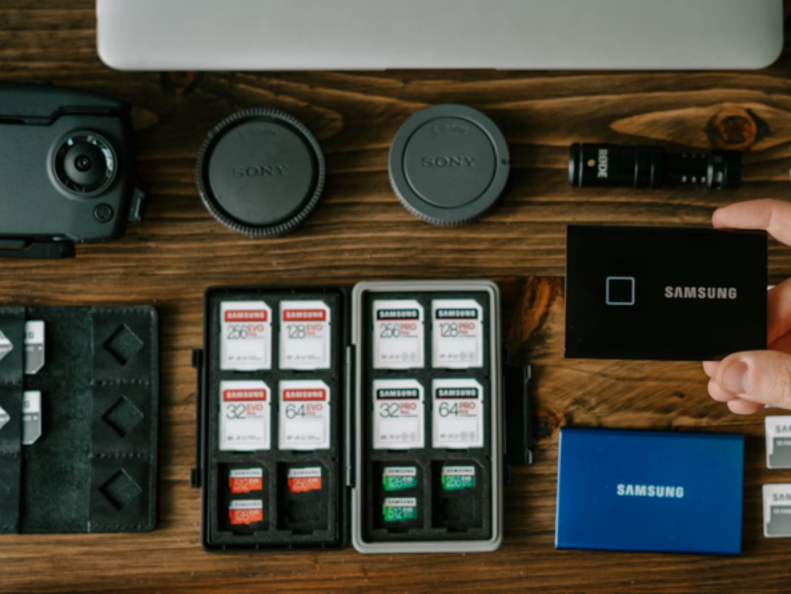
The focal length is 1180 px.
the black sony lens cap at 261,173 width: 5.7 centimeters
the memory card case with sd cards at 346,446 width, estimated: 14.4 centimeters
